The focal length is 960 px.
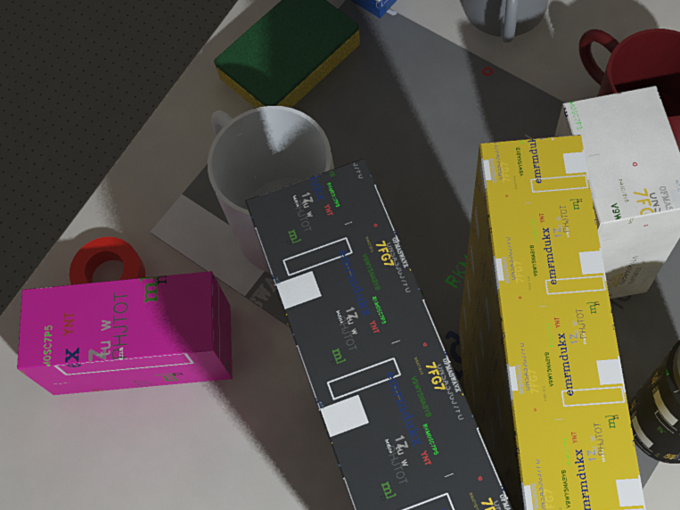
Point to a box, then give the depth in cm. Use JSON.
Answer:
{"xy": [126, 333], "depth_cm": 68.4}

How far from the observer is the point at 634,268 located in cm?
68.7

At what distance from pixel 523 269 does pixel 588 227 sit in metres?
0.037

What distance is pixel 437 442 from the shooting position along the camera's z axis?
0.398 metres

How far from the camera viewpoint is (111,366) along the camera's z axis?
2.269 feet

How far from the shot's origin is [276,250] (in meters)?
0.438

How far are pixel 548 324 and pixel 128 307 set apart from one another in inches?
14.15

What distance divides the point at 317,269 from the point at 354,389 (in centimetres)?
5.8

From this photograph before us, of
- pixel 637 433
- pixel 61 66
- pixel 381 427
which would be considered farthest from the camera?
pixel 61 66

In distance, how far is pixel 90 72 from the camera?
1.910m

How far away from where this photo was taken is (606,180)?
61.2 cm

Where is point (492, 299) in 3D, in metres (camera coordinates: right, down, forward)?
(0.074, 0.021, 0.465)

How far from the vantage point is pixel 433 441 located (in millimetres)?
398

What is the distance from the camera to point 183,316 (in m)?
0.685

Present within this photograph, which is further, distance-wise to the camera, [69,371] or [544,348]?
[69,371]

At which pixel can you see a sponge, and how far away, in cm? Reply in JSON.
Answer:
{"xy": [288, 50], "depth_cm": 82.2}

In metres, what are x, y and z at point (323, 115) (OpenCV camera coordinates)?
(-0.014, -0.120, 0.826)

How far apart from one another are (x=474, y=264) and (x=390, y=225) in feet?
0.414

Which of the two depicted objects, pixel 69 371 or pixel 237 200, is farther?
pixel 237 200
